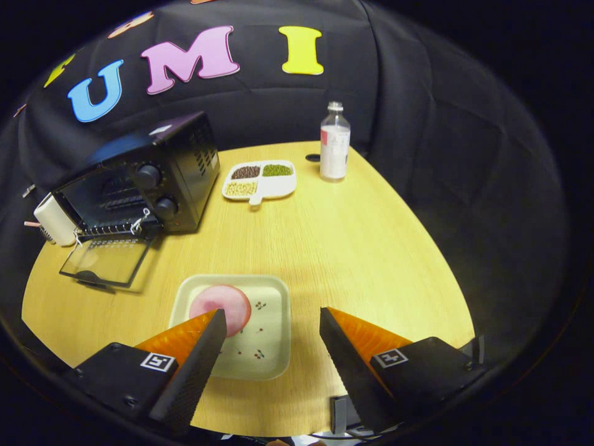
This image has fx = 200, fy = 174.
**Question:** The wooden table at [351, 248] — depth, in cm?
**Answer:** Close to 29.1 cm.

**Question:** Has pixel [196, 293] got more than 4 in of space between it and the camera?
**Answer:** yes

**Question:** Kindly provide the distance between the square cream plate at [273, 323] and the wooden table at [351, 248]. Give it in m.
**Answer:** Close to 0.162 m.

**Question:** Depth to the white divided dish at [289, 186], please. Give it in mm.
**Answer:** The camera is 400 mm from the white divided dish at [289, 186].

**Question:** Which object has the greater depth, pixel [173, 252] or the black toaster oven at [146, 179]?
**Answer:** I'd go with pixel [173, 252].

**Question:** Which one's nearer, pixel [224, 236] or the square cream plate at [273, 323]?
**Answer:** The square cream plate at [273, 323], I think.

